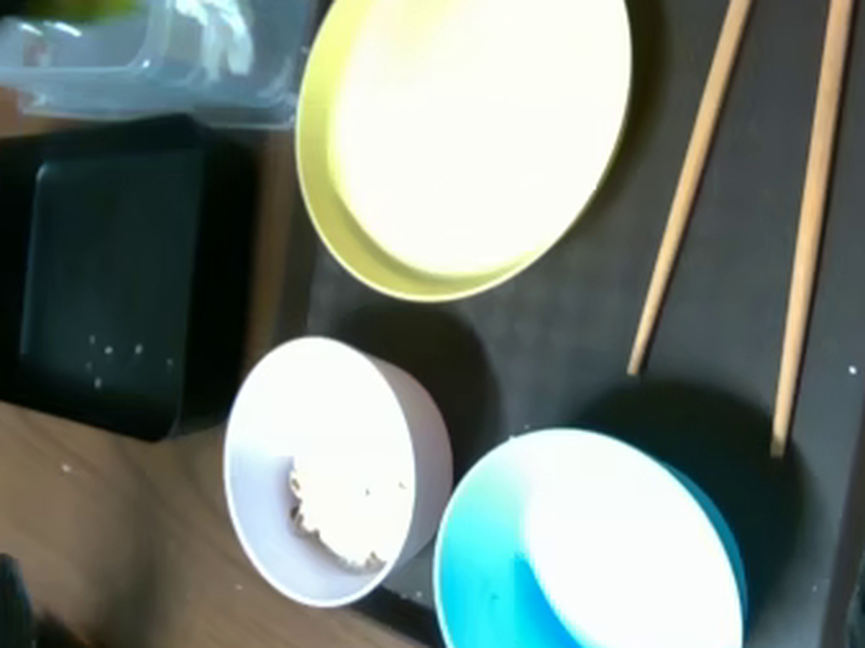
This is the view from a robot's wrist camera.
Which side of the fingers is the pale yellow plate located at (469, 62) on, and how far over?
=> 1.8 centimetres to the right
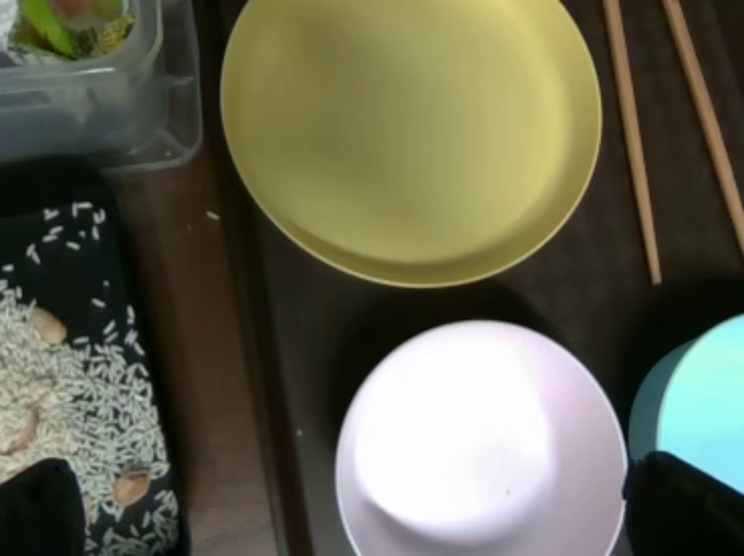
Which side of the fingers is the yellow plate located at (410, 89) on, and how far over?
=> 3.0 centimetres to the right
